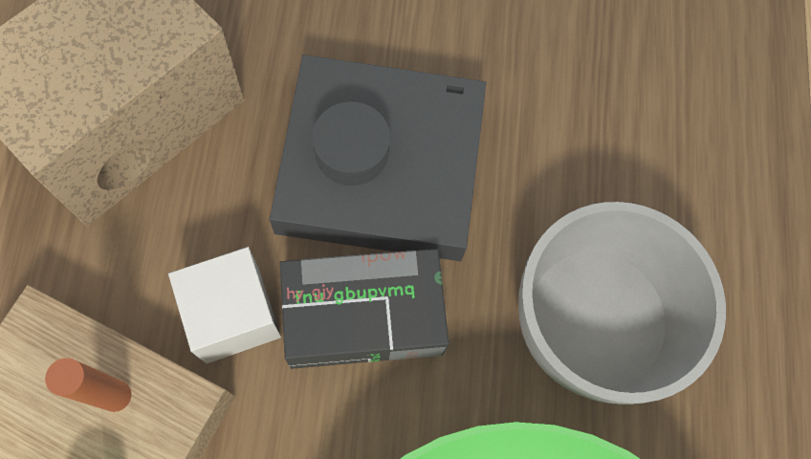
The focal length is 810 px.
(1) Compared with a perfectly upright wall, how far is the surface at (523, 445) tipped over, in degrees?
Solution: about 23°
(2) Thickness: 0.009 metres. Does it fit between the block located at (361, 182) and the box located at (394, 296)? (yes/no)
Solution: no
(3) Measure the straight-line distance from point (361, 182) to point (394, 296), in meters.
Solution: about 0.067 metres
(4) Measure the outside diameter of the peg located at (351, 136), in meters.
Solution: about 0.041 metres
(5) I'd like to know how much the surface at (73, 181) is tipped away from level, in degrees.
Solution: about 90°
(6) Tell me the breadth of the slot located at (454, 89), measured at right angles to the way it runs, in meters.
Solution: about 0.004 metres
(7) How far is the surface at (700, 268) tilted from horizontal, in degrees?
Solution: about 86°
